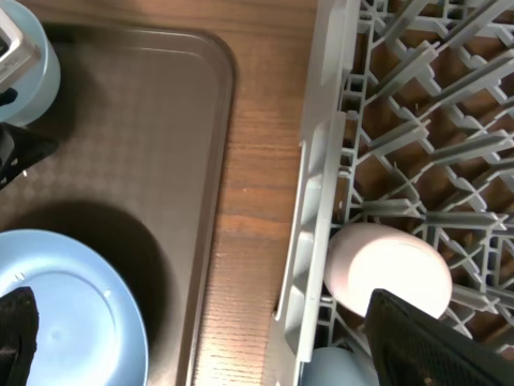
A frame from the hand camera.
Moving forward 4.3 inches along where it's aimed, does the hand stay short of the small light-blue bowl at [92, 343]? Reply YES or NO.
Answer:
YES
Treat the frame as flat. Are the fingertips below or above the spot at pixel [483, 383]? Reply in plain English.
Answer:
The fingertips appear above the spot at pixel [483, 383] in the frame.
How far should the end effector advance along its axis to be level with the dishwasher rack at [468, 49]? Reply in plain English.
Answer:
Ignoring sideways offset, the dishwasher rack at [468, 49] is ahead of the fingertips along the tool axis by 259 millimeters.
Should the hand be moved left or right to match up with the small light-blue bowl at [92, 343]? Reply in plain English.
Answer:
Aligning the TCP with the small light-blue bowl at [92, 343] requires a shift to the left.
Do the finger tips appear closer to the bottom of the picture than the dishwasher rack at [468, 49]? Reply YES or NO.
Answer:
YES.
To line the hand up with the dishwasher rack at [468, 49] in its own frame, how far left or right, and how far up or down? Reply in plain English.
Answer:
To center the dishwasher rack at [468, 49] on the tool axis, the gripper moves 230 millimeters to the right and 58 millimeters up.
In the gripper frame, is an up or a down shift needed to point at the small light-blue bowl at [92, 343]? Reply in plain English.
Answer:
In gripper coordinates, pointing straight at the small light-blue bowl at [92, 343] requires the gripper to move down.
